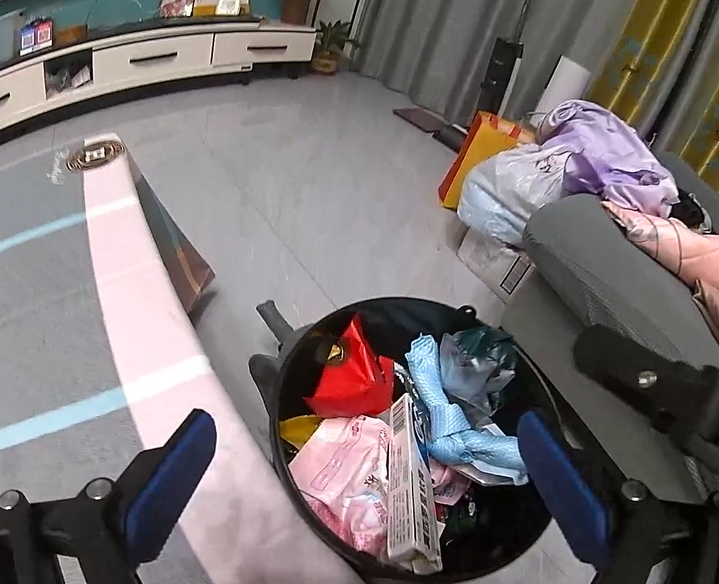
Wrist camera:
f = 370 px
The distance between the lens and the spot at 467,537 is 27 centimeters.
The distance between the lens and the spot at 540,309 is 67 centimeters.
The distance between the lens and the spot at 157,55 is 127 centimeters.
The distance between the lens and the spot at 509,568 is 52 centimeters.
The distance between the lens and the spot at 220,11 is 142 centimeters.
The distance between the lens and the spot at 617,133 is 87 centimeters.
